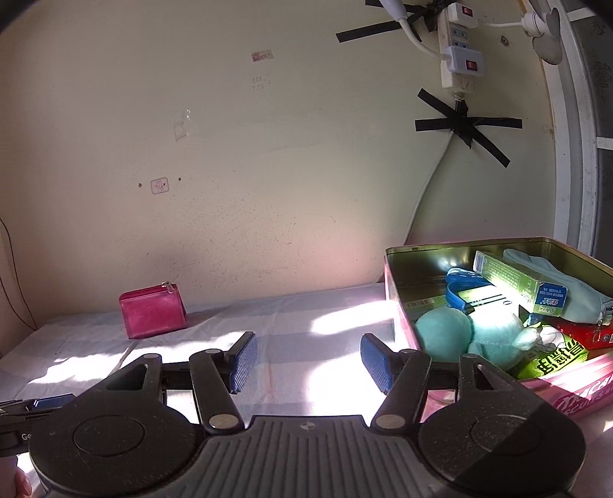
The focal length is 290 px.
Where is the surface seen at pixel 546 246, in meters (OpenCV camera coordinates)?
(0.395, -0.040, 0.353)

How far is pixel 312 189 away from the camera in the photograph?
0.414 metres

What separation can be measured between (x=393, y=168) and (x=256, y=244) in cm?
24.5

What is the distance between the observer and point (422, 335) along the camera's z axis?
0.631ft

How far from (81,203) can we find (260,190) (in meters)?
0.362

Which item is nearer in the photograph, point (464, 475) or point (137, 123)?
point (464, 475)

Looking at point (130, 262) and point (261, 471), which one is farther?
point (130, 262)

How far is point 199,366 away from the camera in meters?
0.083

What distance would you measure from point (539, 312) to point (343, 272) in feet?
1.020

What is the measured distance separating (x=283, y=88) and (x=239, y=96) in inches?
2.61

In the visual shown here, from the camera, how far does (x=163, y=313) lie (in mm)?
379

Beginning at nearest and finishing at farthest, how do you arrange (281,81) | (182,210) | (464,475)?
(464,475)
(281,81)
(182,210)

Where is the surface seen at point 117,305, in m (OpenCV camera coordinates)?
(-0.388, 0.071, 0.477)

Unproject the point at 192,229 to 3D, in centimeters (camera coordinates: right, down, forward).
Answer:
(-19.0, -6.6, 43.1)

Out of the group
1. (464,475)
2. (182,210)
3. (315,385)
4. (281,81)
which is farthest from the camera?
(182,210)

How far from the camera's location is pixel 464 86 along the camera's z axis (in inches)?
12.74

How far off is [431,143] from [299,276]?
306 mm

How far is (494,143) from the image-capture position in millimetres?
385

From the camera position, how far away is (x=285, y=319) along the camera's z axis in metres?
0.390

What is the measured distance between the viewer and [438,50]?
1.062 feet

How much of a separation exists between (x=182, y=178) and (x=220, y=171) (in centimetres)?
6.5

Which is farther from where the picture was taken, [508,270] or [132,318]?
[132,318]

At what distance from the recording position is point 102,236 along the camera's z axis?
0.427 meters
